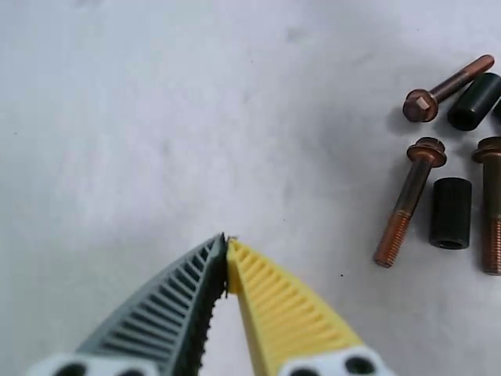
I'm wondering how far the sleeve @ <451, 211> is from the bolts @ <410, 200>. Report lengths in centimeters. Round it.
about 2 cm

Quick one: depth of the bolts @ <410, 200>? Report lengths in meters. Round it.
about 0.19 m

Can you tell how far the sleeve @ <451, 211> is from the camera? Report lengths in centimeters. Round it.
about 18 cm

